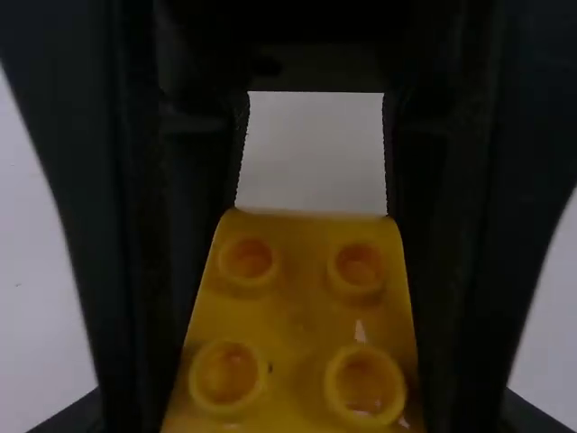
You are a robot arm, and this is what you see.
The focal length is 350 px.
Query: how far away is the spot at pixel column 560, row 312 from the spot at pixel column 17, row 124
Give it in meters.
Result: ~0.258 meters
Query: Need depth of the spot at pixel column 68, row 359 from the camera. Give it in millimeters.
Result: ~110 millimeters
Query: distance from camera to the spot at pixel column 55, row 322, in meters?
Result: ~0.117 meters
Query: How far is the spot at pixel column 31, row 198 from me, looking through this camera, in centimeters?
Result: ~15.2 centimeters
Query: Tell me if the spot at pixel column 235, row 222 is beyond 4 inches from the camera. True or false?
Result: false
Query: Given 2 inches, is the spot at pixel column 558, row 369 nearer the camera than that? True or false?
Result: false
